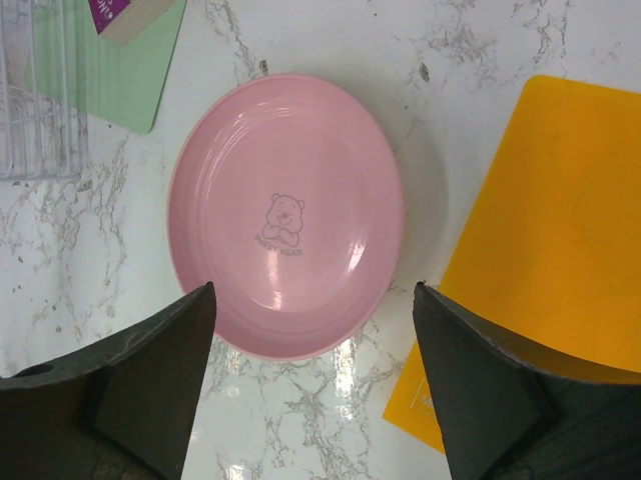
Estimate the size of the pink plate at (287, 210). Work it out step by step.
True span: about 19.3 cm
Edge pixels: (286, 75), (286, 359)
Span in pixels = 359 - 75 = 284 px
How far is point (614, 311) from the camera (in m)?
0.218
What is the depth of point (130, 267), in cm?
38.4
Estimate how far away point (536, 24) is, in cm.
23.1
